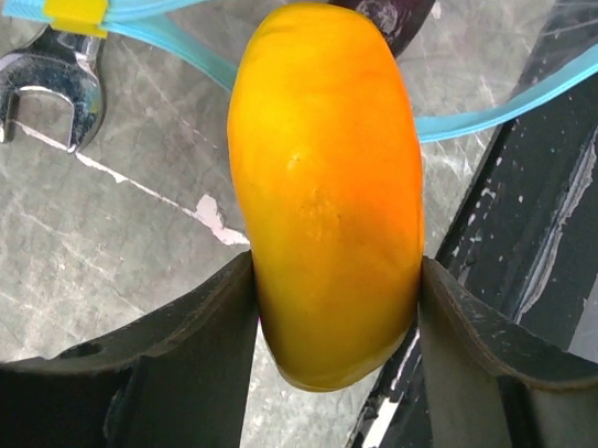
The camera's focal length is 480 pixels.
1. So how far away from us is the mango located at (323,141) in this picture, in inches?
It's 4.7 in away.
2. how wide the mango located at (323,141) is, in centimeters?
About 5.0 cm, judging by the image.
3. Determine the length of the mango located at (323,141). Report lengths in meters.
I'd say 0.107 m.
